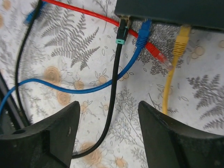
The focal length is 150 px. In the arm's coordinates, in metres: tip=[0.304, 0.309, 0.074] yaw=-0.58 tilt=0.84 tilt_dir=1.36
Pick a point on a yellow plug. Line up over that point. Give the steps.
Yellow plug: at (181, 40)
Spot straight below the gripper: (128, 93)
Offset right in the image ≈ 0.065 m
Offset up in the image ≈ 0.067 m
Image right, in the arm's axes = (cos(yaw), sin(yaw)) = (cos(-0.58), sin(-0.58)) = (0.836, -0.548)
Image up, in the arm's axes = (-sin(yaw), cos(yaw)) = (0.548, 0.836)
Move = offset right × image right + offset up × image up = 0.065 × (0.836, -0.548) + 0.067 × (0.548, 0.836) = (0.091, 0.020) m
Goal = tip + move = (0.304, 0.309) + (0.091, 0.020) = (0.395, 0.329) m
Distance to move = √(0.091² + 0.020²) = 0.093 m
Lined up to begin with (within 0.02 m)? 0.093 ≥ 0.02, so no
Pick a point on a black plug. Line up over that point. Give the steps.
Black plug: at (121, 31)
Spot straight below the gripper: (128, 93)
Offset right in the image ≈ -0.003 m
Offset up in the image ≈ 0.082 m
Image right, in the arm's axes = (cos(yaw), sin(yaw)) = (cos(-0.58), sin(-0.58)) = (0.836, -0.548)
Image up, in the arm's axes = (-sin(yaw), cos(yaw)) = (0.548, 0.836)
Move = offset right × image right + offset up × image up = -0.003 × (0.836, -0.548) + 0.082 × (0.548, 0.836) = (0.042, 0.070) m
Goal = tip + move = (0.304, 0.309) + (0.042, 0.070) = (0.346, 0.379) m
Distance to move = √(0.042² + 0.070²) = 0.082 m
Lined up to begin with (within 0.02 m)? 0.082 ≥ 0.02, so no
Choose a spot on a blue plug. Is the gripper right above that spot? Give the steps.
Blue plug: at (143, 30)
Spot straight below the gripper: (128, 93)
Offset right in the image ≈ 0.023 m
Offset up in the image ≈ 0.082 m
Image right, in the arm's axes = (cos(yaw), sin(yaw)) = (cos(-0.58), sin(-0.58)) = (0.836, -0.548)
Image up, in the arm's axes = (-sin(yaw), cos(yaw)) = (0.548, 0.836)
Move = offset right × image right + offset up × image up = 0.023 × (0.836, -0.548) + 0.082 × (0.548, 0.836) = (0.064, 0.056) m
Goal = tip + move = (0.304, 0.309) + (0.064, 0.056) = (0.368, 0.365) m
Distance to move = √(0.064² + 0.056²) = 0.085 m
Lined up (within 0.02 m)? 0.085 ≥ 0.02, so no
